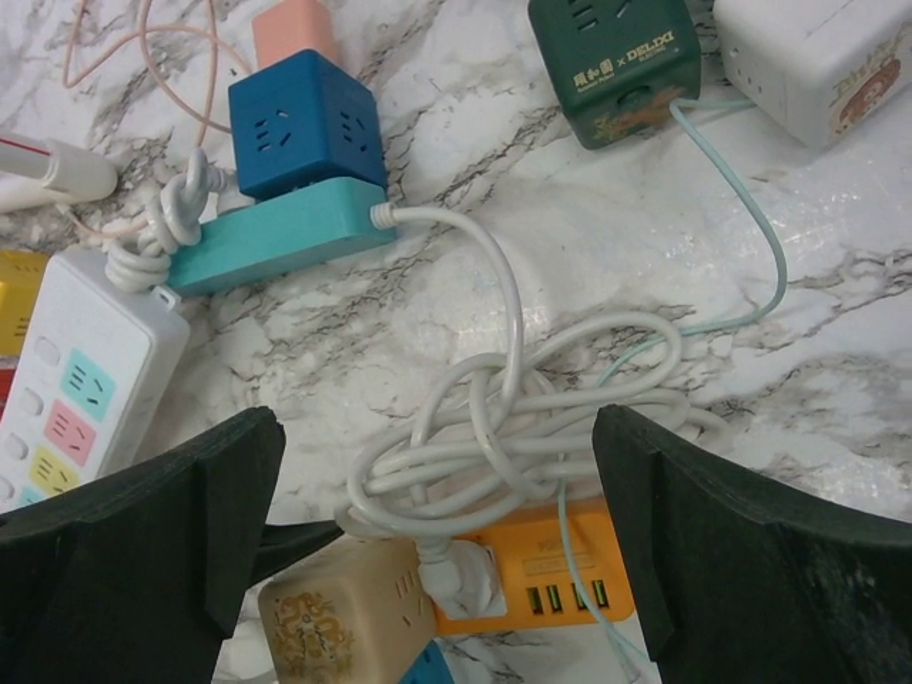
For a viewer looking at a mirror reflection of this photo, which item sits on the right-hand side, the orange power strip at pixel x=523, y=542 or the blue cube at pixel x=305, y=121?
the blue cube
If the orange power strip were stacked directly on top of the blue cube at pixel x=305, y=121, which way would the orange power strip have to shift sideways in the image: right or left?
left
